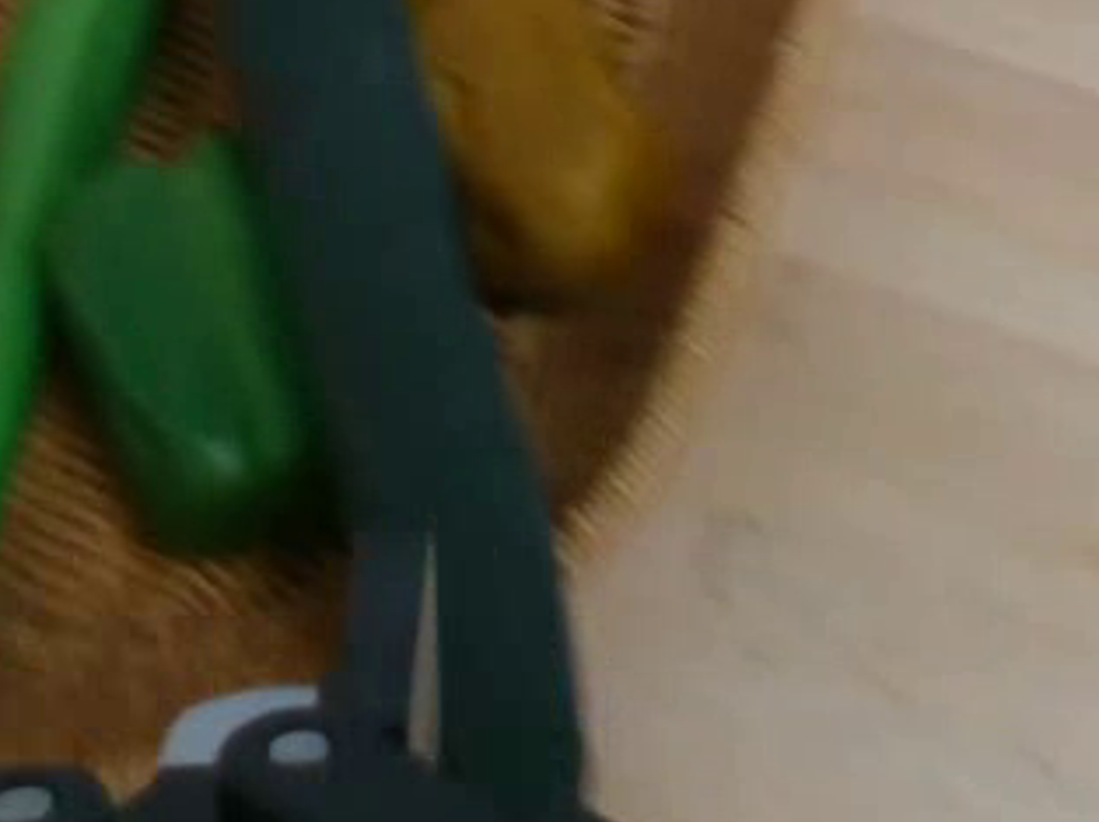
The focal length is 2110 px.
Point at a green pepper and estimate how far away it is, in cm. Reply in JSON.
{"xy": [187, 341], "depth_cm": 43.1}
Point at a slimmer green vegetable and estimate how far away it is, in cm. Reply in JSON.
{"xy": [43, 197], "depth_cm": 48.5}
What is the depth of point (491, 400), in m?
0.382
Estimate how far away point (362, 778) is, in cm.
13.2
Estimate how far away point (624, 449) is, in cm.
42.0
